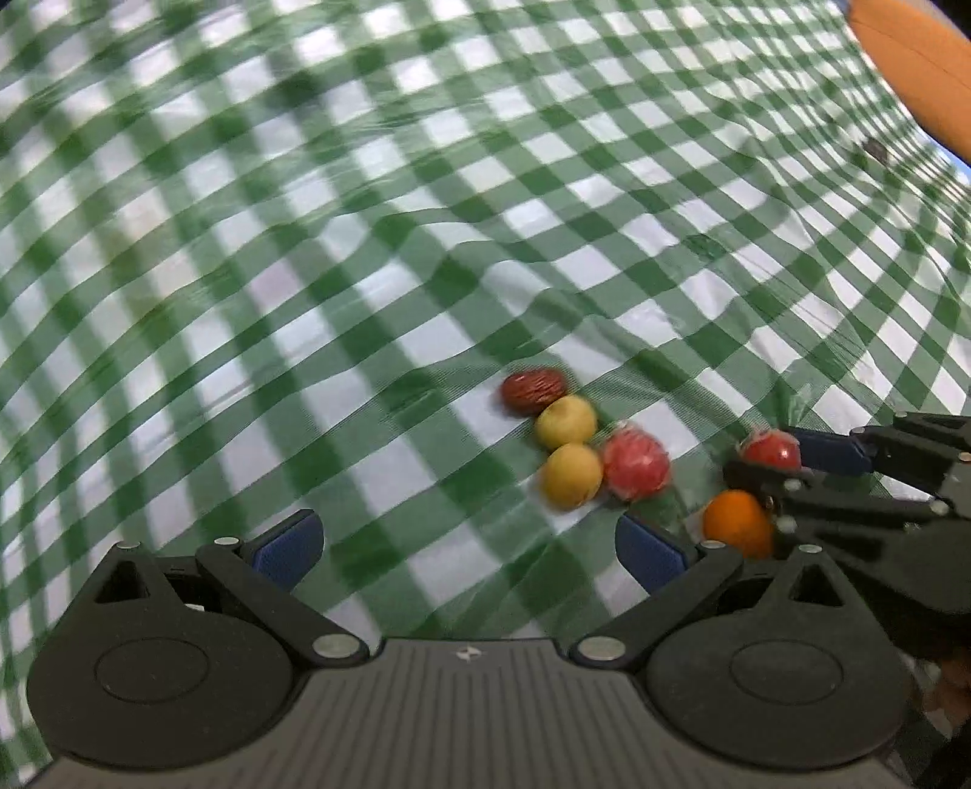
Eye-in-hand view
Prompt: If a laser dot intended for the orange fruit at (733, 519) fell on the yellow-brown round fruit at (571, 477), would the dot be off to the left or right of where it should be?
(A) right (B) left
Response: B

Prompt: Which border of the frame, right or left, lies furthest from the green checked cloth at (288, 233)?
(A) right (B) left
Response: A

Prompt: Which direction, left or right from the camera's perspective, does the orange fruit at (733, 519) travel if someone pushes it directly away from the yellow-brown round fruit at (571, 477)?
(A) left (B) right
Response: B

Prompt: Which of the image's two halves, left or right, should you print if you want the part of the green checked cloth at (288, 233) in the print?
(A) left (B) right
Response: A

